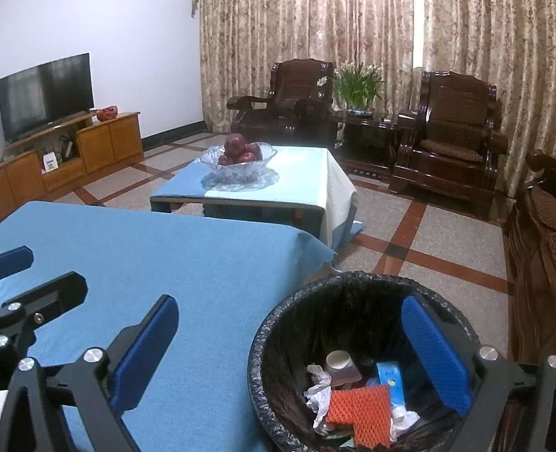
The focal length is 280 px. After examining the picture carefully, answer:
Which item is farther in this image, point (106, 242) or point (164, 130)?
point (164, 130)

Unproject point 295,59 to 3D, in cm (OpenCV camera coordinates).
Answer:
(18.2, -184.6, 268.0)

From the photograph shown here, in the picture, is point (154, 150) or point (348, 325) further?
point (154, 150)

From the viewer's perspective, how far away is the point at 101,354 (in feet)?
0.214

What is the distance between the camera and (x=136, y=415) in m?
0.277

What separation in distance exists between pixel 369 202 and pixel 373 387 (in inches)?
62.94

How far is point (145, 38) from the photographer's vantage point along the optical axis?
8.980 feet

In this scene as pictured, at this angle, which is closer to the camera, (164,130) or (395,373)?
(395,373)

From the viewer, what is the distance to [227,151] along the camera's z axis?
901mm

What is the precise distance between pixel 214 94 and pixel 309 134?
206.1 cm

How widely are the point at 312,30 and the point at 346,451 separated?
3.263 metres

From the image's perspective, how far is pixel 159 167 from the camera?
2.716 m

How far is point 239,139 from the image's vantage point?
881mm

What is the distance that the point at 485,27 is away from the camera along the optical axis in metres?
1.451

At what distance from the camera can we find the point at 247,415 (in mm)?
297

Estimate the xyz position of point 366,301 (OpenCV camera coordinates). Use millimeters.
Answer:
(155, 135, 462)

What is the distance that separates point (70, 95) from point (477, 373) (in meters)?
3.376

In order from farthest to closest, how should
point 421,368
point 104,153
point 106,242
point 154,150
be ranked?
point 154,150
point 104,153
point 106,242
point 421,368

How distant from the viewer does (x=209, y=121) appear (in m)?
3.987

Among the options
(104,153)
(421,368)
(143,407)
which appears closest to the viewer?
(143,407)

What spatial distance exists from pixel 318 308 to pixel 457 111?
2.321 metres

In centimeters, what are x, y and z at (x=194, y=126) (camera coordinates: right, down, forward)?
(-129.8, -152.6, 395.5)

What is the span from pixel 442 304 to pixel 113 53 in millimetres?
3805
